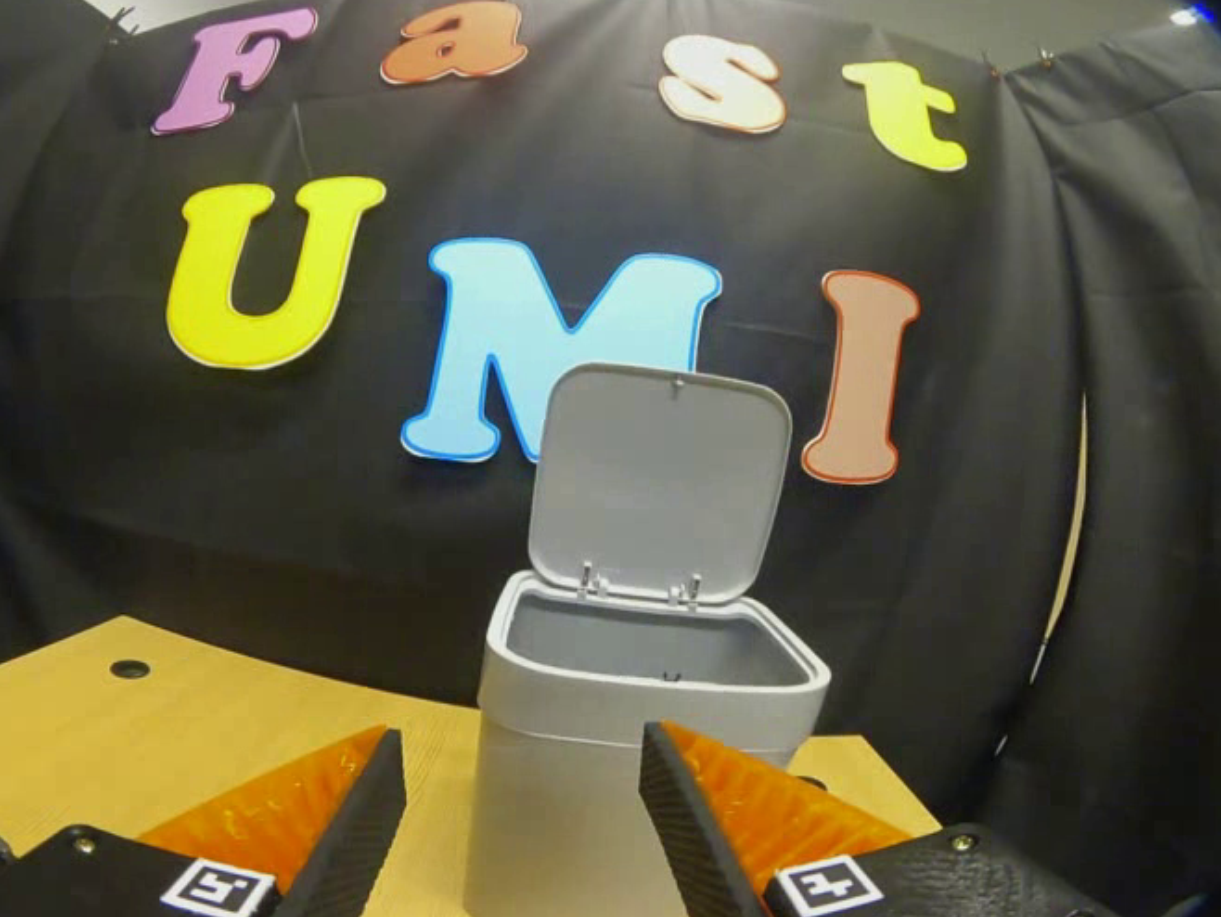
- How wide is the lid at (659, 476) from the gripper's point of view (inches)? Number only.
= 7.5
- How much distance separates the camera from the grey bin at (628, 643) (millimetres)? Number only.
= 469
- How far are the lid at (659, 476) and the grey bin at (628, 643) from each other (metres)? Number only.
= 0.160
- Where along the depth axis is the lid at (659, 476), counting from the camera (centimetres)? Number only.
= 44.2
